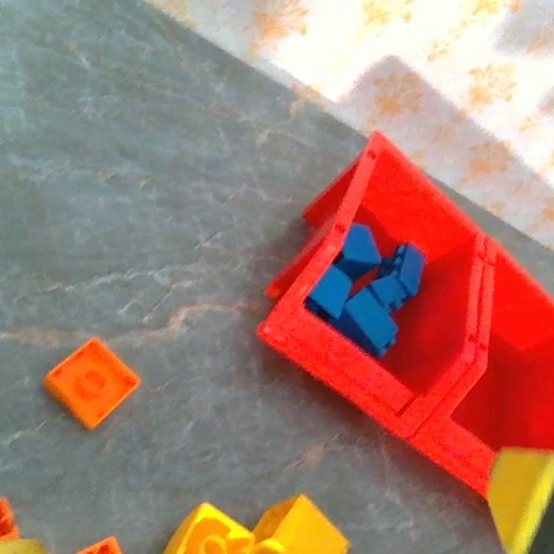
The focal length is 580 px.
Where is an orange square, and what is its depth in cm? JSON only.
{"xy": [90, 381], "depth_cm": 27.4}
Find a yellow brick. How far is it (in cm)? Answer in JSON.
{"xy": [298, 553], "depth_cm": 27.7}
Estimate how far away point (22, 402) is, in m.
0.26
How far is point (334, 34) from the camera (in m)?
0.51
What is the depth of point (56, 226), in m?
0.31
